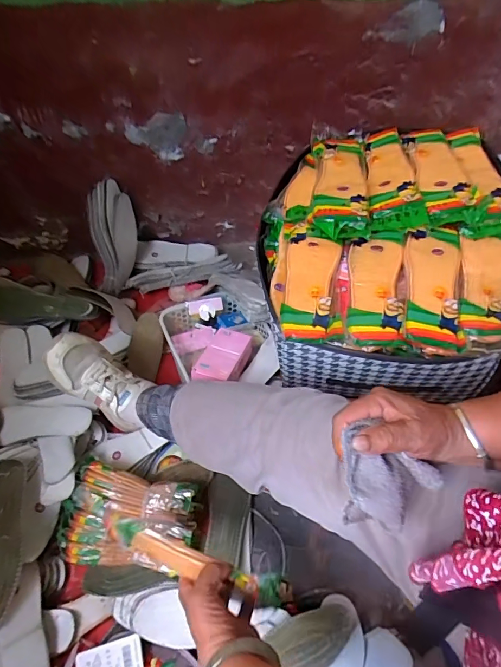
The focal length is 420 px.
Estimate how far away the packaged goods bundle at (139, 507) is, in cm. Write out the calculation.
Edge pixels: (62, 506), (195, 535)
Actual span ≈ 20.2 cm
Apparent span = √((195 − 62)² + (535 − 506)²) = 136 px
Depth = focal length × actual span / apparent span = 420 × 20.2 / 136 = 62.4 cm
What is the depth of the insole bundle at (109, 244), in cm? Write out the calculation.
Edge pixels: (102, 180), (124, 287)
Actual span ≈ 23.3 cm
Apparent span = √((124 − 102)² + (287 − 180)²) = 109 px
Depth = focal length × actual span / apparent span = 420 × 23.3 / 109 = 89.8 cm
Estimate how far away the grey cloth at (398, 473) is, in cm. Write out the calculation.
Edge pixels: (374, 420), (374, 520)
Actual span ≈ 8.0 cm
Apparent span = 520 − 420 = 100 px
Depth = focal length × actual span / apparent span = 420 × 8.0 / 100 = 33.6 cm
